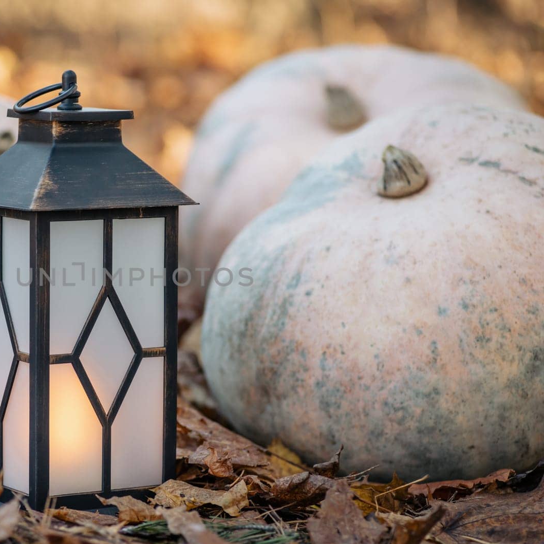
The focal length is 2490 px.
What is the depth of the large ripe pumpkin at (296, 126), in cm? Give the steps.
Opposite edges: (179, 302), (517, 95)
True span ≈ 34.3 cm
Span in pixels = √((517 − 179)² + (302 − 95)²) = 396 px
Depth = focal length × true span / span in pixels = 2490 × 34.3 / 396 = 215.7 cm
